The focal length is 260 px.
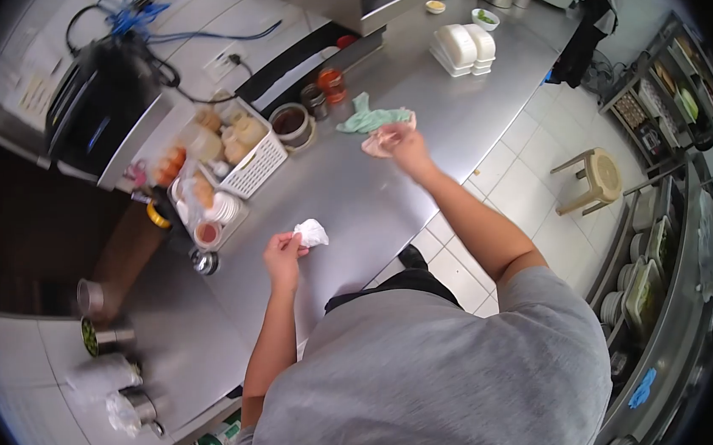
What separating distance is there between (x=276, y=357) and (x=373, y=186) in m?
0.47

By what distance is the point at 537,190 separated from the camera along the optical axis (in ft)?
4.59

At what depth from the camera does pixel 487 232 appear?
367 millimetres

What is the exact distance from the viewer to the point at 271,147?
556mm

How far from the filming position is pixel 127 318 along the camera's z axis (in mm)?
678

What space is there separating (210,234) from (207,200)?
8.8cm

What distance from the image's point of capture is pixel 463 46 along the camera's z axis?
54.0cm

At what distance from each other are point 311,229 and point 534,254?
0.41 metres

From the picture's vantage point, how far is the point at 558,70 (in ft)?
4.53

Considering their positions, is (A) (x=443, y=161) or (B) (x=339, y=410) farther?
(A) (x=443, y=161)

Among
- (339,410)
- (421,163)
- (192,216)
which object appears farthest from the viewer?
(192,216)

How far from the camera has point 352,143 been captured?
691mm

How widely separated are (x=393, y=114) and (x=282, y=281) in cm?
48.2

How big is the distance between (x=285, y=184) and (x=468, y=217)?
0.49 m

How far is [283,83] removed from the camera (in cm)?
68.2

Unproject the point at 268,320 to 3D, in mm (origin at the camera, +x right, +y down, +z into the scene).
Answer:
(-150, 170, 409)

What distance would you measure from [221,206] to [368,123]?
0.41 meters

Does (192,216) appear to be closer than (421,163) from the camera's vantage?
No

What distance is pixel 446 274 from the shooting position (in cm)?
136.5

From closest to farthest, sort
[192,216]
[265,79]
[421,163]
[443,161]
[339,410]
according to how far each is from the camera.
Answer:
[339,410]
[421,163]
[192,216]
[265,79]
[443,161]

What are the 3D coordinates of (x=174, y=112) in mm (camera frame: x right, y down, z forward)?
(-495, -299, 534)

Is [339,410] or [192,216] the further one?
[192,216]

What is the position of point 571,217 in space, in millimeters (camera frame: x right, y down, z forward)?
(1477, -24, 1326)
